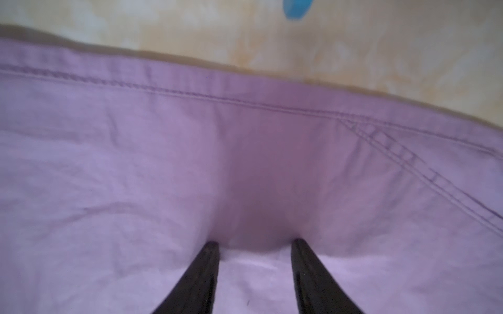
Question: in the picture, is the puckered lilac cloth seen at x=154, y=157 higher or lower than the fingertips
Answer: higher

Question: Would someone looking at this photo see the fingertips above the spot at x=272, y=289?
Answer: yes

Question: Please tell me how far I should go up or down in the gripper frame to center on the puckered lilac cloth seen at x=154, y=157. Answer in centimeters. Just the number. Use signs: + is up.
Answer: 5.0

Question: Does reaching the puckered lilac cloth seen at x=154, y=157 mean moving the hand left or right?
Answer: left

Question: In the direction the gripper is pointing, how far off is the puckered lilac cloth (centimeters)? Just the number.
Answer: 1.1

